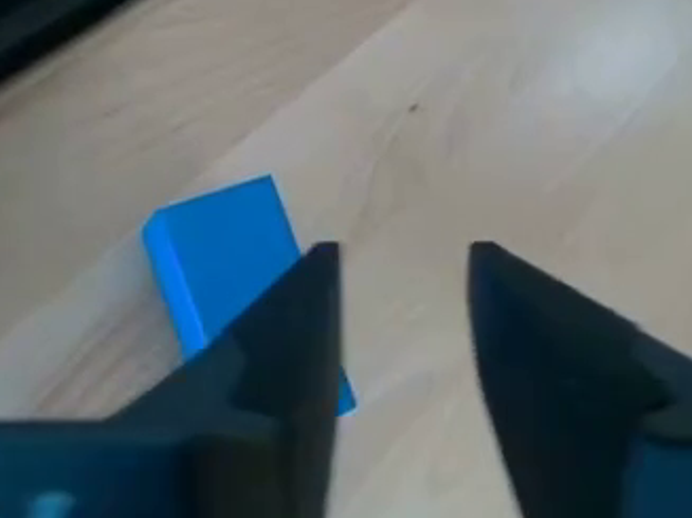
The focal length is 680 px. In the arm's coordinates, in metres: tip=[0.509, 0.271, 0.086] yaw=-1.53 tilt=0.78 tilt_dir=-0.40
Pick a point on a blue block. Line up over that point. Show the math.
Blue block: at (219, 237)
Going straight down, the gripper lands at: (253, 331)
Error right in the picture ≈ -0.017 m
Error up in the picture ≈ 0.018 m
Picture right, in the arm's axes = (cos(yaw), sin(yaw)) = (cos(-1.53), sin(-1.53)) = (0.041, -0.999)
Picture up, in the arm's axes = (-sin(yaw), cos(yaw)) = (0.999, 0.041)
Move = error right × picture right + error up × picture up = -0.017 × (0.041, -0.999) + 0.018 × (0.999, 0.041) = (0.017, 0.018) m
Goal = tip + move = (0.509, 0.271) + (0.017, 0.018) = (0.526, 0.289) m
Distance to move = √(0.017² + 0.018²) = 0.025 m
Lined up before the move (within 0.02 m)? 0.025 ≥ 0.02, so no
